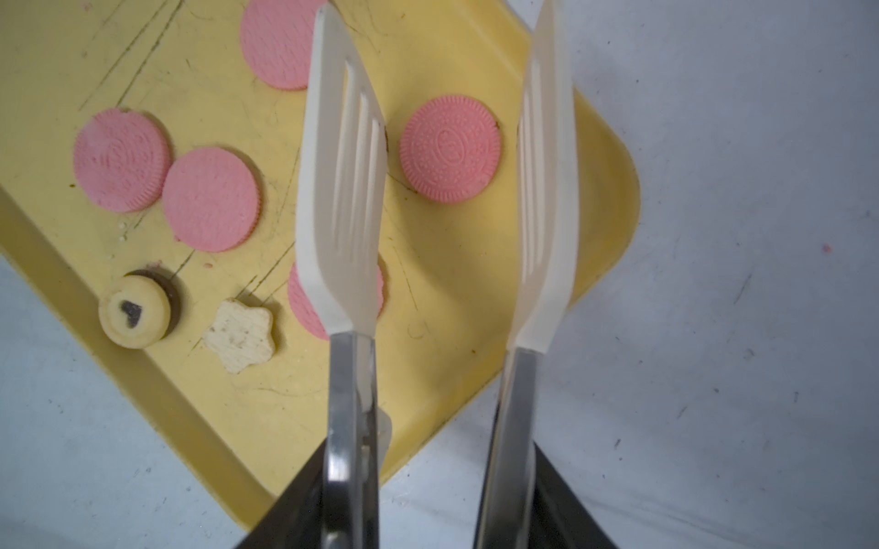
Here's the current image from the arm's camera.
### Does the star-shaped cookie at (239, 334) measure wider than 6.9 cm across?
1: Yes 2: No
2

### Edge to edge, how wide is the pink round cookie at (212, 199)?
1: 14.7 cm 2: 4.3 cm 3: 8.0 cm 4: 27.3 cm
2

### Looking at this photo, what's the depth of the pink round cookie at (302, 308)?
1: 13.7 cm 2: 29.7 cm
1

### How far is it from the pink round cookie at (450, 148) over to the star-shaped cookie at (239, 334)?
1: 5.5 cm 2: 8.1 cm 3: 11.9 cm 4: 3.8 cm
3

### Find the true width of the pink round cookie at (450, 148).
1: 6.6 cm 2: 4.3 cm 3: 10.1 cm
2

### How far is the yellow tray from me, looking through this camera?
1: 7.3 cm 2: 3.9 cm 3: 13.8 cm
3

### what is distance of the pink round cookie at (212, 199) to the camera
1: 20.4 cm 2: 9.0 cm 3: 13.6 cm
3

